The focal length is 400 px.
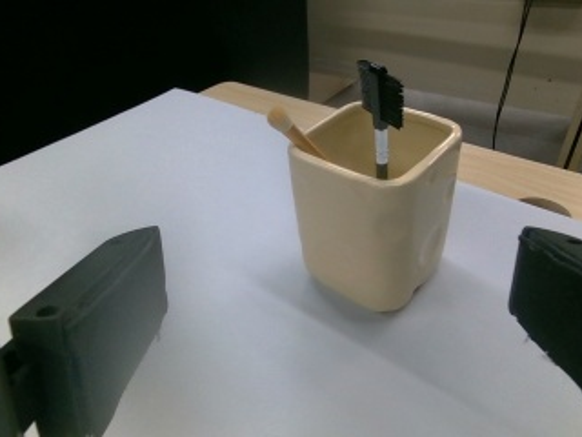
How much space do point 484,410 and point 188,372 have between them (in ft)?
0.570

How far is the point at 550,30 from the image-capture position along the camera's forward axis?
1.111 metres

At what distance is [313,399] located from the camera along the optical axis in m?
0.226

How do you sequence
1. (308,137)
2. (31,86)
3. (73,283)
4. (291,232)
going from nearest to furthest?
(73,283) < (308,137) < (291,232) < (31,86)

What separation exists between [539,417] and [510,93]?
133.4cm

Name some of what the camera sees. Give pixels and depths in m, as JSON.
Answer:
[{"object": "black-headed brush", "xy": [379, 99], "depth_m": 0.161}, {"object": "cream square cup", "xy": [373, 217], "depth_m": 0.204}]

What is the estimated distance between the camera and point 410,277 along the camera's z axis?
24.2cm

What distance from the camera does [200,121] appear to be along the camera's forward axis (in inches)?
20.87

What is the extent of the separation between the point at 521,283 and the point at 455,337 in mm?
175

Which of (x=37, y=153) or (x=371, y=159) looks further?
(x=37, y=153)

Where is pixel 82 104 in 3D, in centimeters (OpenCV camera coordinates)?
(-42.8, -23.4, 82.1)

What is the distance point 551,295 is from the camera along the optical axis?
3.08 inches

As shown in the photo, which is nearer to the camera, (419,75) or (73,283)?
(73,283)

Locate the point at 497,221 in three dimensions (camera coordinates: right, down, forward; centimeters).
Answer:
(16.9, 0.2, 31.7)

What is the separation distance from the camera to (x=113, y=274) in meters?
0.074

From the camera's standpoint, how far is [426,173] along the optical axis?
7.87 inches

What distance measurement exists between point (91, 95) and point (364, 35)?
3.444 ft

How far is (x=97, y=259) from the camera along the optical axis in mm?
79
